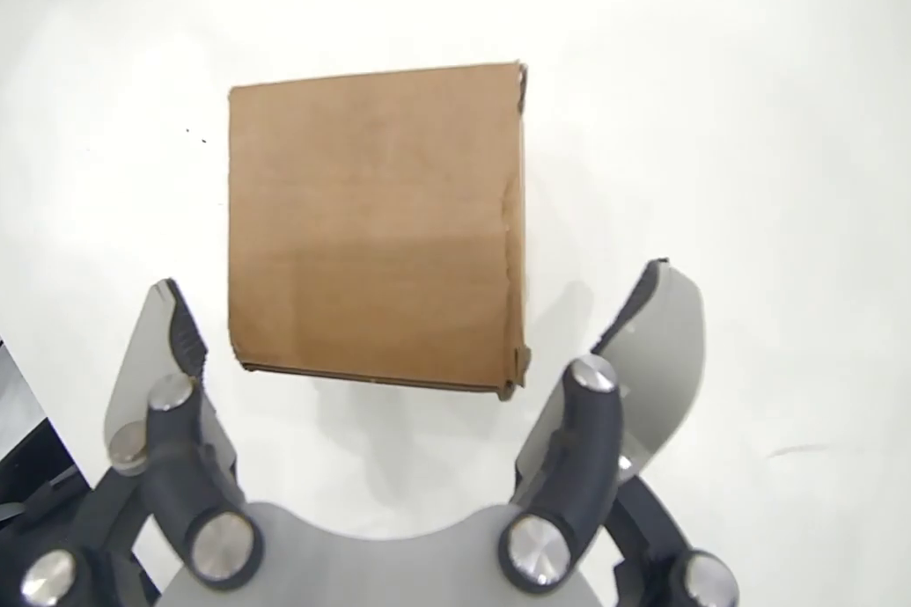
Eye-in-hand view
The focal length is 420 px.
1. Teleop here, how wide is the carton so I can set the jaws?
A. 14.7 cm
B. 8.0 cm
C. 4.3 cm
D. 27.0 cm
B
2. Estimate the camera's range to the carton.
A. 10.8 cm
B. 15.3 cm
A
